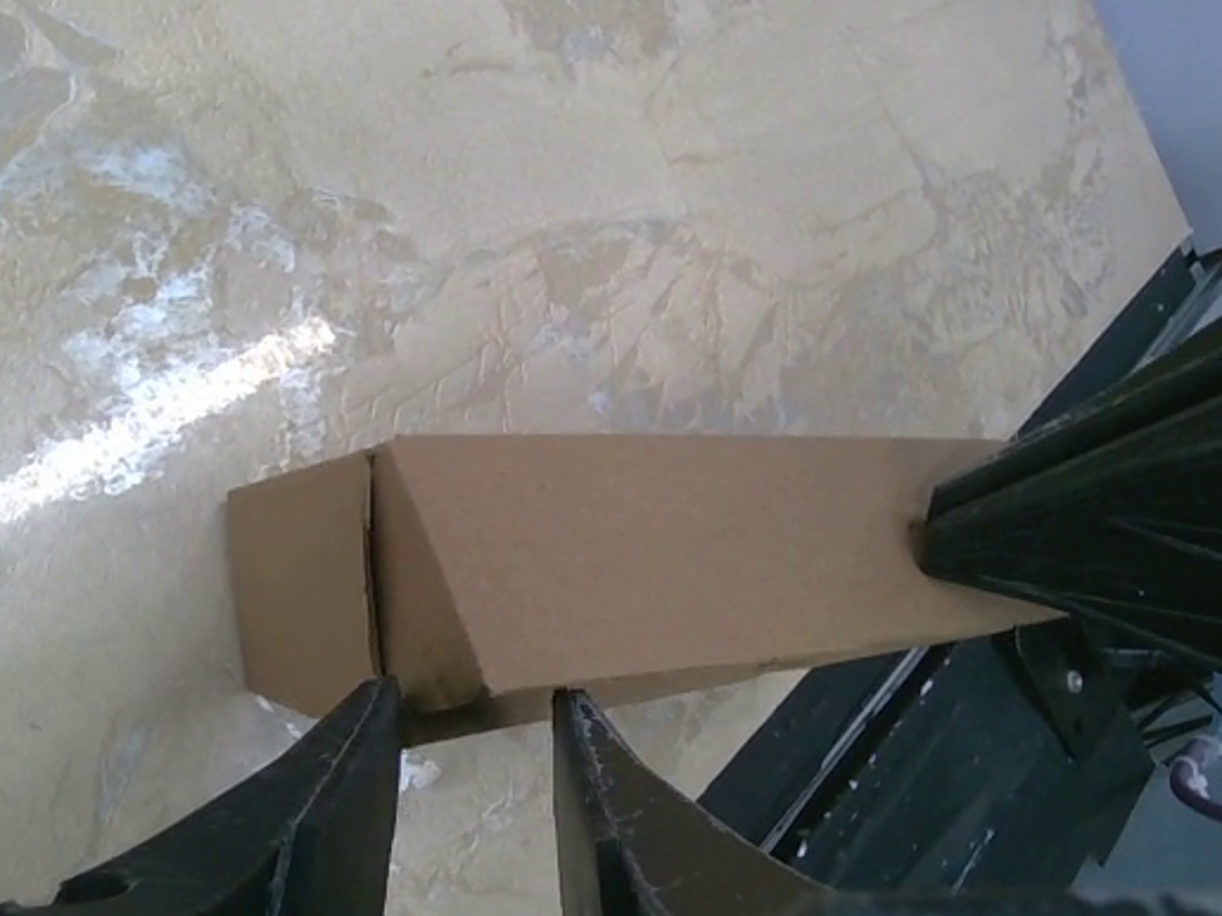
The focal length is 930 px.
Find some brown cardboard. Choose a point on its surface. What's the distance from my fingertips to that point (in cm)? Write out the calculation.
Where the fingertips would meet: at (474, 704), depth ≈ 14.8 cm
Brown cardboard: at (634, 568), depth ≈ 16.0 cm
Forward = object depth − fingertip depth = 16.0 − 14.8 = 1.2 cm
Right of the fingertips ≈ 2.7 cm
Down from the fingertips ≈ -2.1 cm
Total distance = √(forward² + right² + down²) = √(1.2² + 2.7² + (-2.1)²) = 3.6 cm
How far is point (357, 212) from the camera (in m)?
0.265
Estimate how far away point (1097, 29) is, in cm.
51.3
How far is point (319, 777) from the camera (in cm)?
10.2
